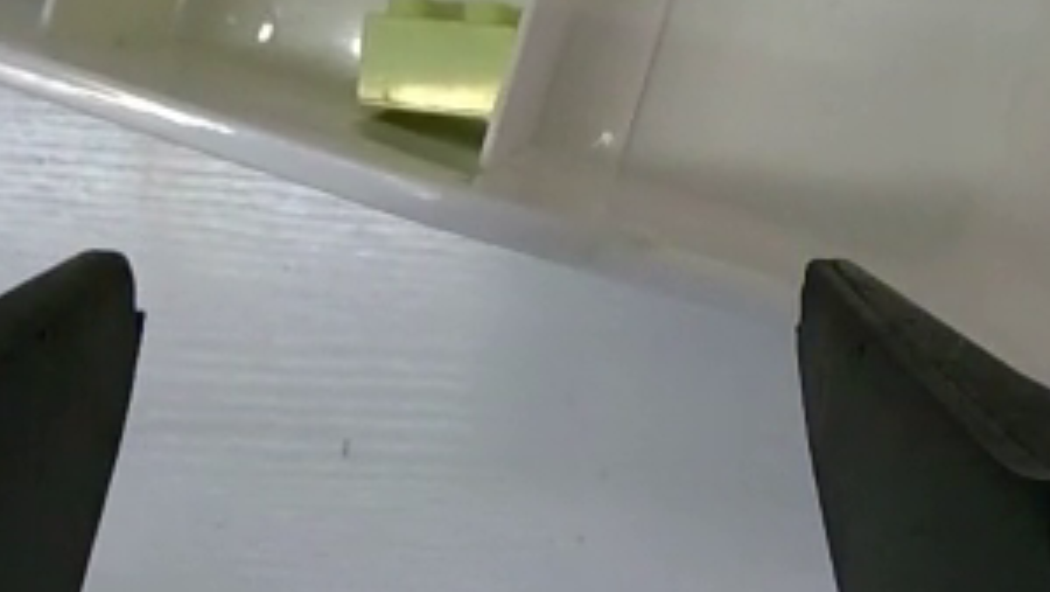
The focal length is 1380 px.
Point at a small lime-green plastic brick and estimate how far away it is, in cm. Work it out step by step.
Position in the image: (432, 54)
Edges: (361, 49), (510, 63)
Size in pixels = sqrt((510 - 361)^2 + (63 - 49)^2) = 150 px
True size: about 3.1 cm
Depth = focal length * true size / size in pixels = 1380 * 3.1 / 150 = 28.5 cm
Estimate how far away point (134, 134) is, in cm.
32.2
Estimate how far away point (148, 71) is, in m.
0.253
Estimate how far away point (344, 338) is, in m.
0.315
